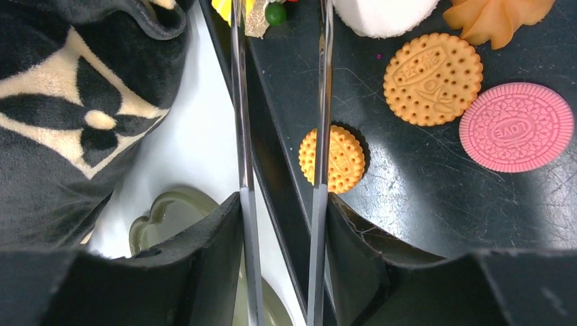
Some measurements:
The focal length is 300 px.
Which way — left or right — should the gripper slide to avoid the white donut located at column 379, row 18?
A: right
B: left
B
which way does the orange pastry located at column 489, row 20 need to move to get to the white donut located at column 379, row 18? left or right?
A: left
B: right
A
